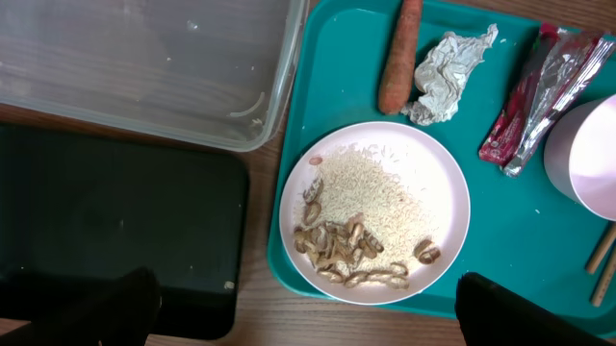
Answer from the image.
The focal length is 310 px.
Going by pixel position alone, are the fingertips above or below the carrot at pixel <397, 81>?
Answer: Below
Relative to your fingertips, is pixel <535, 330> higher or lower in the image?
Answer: Lower
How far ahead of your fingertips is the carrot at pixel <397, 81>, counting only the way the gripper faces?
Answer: 0.212 m
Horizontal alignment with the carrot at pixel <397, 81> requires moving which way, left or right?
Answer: Right
